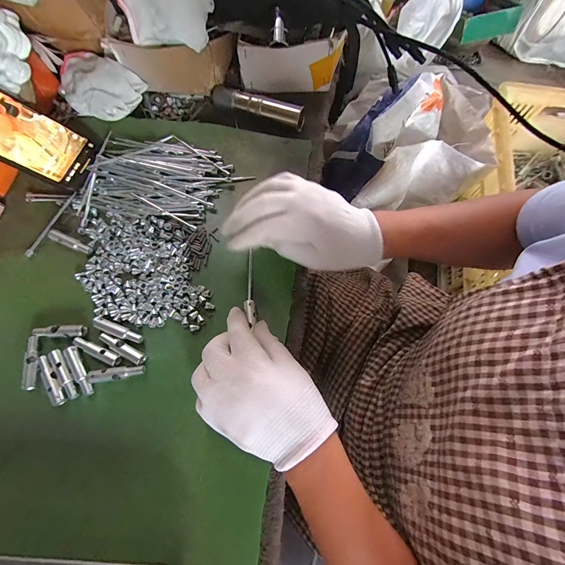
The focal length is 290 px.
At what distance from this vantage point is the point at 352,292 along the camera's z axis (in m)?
0.454

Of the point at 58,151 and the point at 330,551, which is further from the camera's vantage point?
the point at 58,151

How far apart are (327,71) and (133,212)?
0.306m

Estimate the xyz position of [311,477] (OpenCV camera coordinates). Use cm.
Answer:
(2.3, 15.3, 23.1)

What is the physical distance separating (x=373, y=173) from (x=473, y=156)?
10.03 inches

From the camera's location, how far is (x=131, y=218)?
0.339m

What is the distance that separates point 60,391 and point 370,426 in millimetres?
325

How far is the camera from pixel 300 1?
1.156 feet

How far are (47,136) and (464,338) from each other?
0.480 metres

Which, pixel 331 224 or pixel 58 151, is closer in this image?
pixel 331 224

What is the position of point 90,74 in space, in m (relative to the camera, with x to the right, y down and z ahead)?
(-0.228, -0.248, 0.350)

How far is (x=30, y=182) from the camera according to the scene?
356 mm

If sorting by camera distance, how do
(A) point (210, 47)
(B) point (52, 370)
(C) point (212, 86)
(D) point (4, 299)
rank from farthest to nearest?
(C) point (212, 86) → (A) point (210, 47) → (D) point (4, 299) → (B) point (52, 370)

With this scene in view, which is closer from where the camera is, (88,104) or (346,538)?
(346,538)

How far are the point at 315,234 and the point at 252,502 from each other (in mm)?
239

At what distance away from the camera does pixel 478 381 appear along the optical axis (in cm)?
20.2

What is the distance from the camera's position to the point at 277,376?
231mm

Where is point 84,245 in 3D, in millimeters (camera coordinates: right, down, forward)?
(-220, -42, 327)

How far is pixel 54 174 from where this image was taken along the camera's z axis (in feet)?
1.110

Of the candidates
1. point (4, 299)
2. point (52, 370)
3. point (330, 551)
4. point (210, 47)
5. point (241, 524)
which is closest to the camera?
point (330, 551)

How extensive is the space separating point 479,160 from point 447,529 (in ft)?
1.917

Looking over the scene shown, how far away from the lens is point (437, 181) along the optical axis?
586 millimetres

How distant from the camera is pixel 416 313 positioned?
384 millimetres
